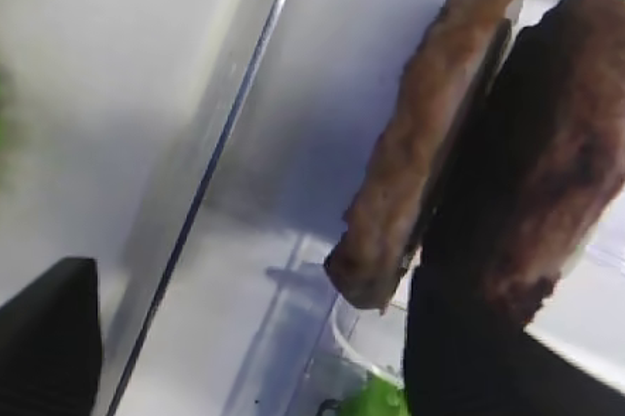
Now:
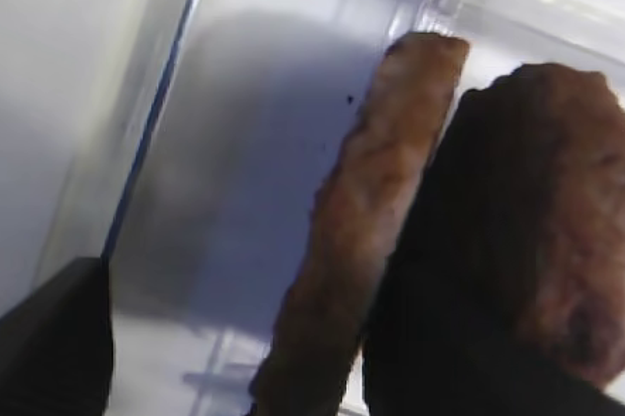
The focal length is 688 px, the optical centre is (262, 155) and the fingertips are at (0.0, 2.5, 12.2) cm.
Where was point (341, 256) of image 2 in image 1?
[423, 100]
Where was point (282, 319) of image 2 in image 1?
[373, 159]
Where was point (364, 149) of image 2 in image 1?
[444, 30]
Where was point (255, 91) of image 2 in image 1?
[344, 30]
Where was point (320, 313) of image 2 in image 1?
[403, 144]
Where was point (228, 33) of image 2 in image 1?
out of view
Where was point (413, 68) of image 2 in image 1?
out of view
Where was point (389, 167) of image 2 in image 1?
[463, 40]
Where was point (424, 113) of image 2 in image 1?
[491, 7]
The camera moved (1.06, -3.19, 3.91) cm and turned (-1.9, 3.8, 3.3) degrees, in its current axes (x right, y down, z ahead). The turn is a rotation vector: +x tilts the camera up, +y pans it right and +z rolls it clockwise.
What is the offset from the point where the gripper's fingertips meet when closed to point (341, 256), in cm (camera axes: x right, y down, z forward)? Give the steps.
Same point in image 1: (423, 100)
Lens distortion: small
Without the rotation = (423, 100) rotated by (1.9, -3.8, -3.3) degrees = (372, 70)
Parallax in y = 70 − 256 = -186 px
Pixels from centre = 70 − 155 = -85 px
Depth = (focal length × move down − pixels from centre × move ahead) / parallax = (688 × (-3.19) − (-85) × 3.91) / (-186) = (-2194.72 − (-332.35)) / (-186) = -1862.37 / (-186) = 10.0 cm
Right of the camera = (x − centre x) × depth / focal length = (341 − 262) × 10.0 / 688 = 1.1 cm
Down from the camera = (y − centre y) × depth / focal length = (256 − 155) × 10.0 / 688 = 1.5 cm
From the fingertips = (right, down, depth) − fingertips = (1.1, 1.5, 10.0) − (0.0, 2.5, 12.2) = (1.1, -1.0, -2.2) cm
Would closing now pinch that exact spot? no
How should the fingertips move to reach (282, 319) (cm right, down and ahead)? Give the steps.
Same point in image 1: (373, 159)
Lens distortion: small
Without the rotation = (373, 159) rotated by (1.9, -3.8, -3.3) degrees = (326, 131)
Parallax in y = 131 − 319 = -188 px
Pixels from centre = 131 − 155 = -24 px
Depth = (focal length × move down − pixels from centre × move ahead) / parallax = (688 × (-3.19) − (-24) × 3.91) / (-188) = (-2194.72 − (-93.84)) / (-188) = -2100.88 / (-188) = 11.2 cm
Right of the camera = (x − centre x) × depth / focal length = (282 − 262) × 11.2 / 688 = 0.3 cm
Down from the camera = (y − centre y) × depth / focal length = (319 − 155) × 11.2 / 688 = 2.7 cm
From the fingertips = (right, down, depth) − fingertips = (0.3, 2.7, 11.2) − (0.0, 2.5, 12.2) = (0.3, 0.2, -1.0) cm
Would closing now pinch that exact spot? yes
